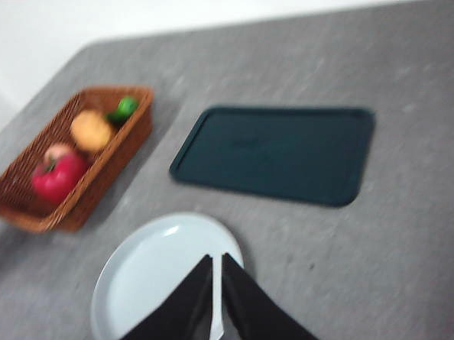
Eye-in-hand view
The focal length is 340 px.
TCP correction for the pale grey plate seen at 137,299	left by 9.3 cm, down by 20.4 cm
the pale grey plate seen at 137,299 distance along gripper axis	22.6 cm
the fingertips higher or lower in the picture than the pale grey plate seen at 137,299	higher
